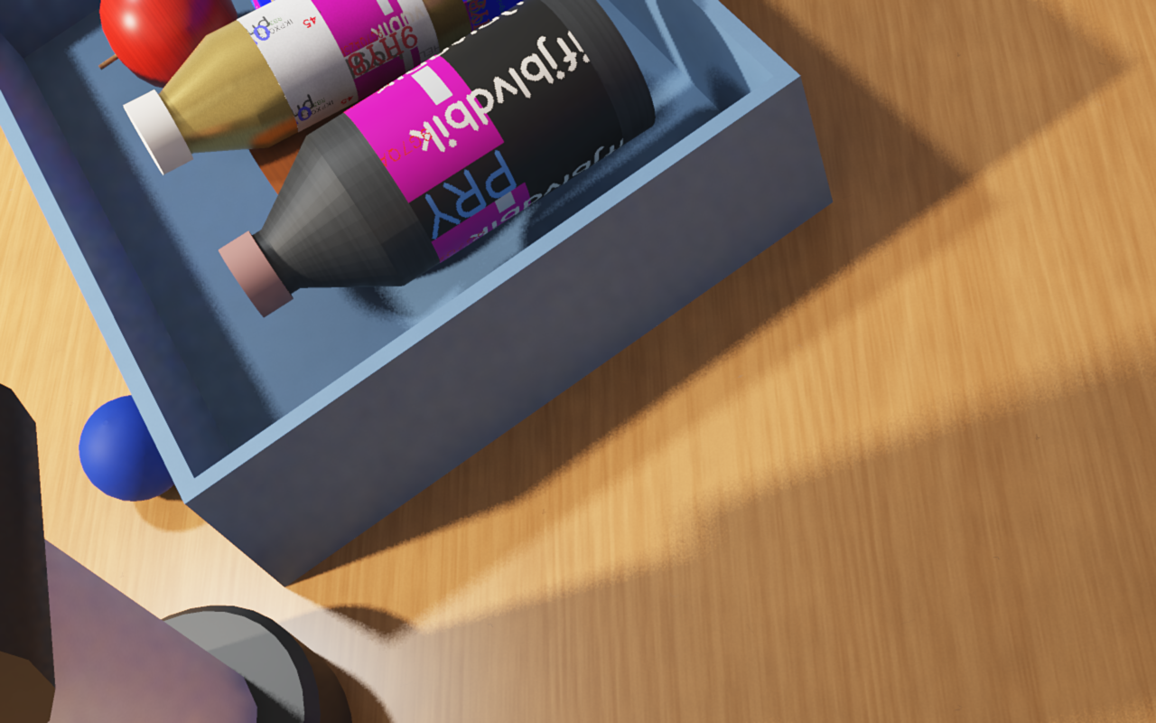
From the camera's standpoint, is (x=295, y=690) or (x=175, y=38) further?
(x=175, y=38)

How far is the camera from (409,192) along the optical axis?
20.62 inches

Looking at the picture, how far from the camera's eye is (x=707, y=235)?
553 millimetres

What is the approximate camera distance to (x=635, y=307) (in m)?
0.560

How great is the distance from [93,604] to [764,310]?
0.882 ft

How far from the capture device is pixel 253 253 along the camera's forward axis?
0.534 metres

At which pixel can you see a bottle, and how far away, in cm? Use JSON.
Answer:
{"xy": [447, 153], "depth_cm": 52.5}

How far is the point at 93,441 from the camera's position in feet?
1.888

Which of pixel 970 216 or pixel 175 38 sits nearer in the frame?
pixel 970 216

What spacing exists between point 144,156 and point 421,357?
0.267m

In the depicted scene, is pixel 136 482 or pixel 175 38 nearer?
pixel 136 482

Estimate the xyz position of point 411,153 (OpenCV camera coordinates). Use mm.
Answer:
(-59, -74, 523)

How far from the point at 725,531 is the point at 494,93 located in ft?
0.578

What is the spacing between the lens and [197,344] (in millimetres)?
637

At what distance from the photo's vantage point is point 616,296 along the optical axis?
0.549m

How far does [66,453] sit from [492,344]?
0.717 feet

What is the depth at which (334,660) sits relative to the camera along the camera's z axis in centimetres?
54.1

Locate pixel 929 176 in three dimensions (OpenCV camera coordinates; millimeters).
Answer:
(137, -72, 572)
